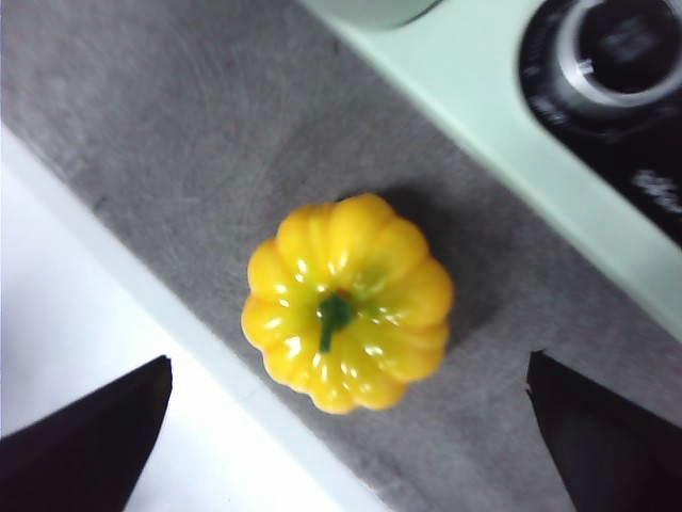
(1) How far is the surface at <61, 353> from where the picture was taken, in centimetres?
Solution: Around 26 cm.
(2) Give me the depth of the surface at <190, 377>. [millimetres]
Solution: 247 mm or so.
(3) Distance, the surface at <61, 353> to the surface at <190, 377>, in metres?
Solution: I get 0.08 m.
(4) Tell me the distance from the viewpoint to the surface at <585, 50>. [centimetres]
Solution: Looks like 12 cm.
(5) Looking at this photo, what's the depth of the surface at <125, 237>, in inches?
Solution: 10 in or so.
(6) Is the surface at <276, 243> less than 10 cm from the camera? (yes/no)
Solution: No
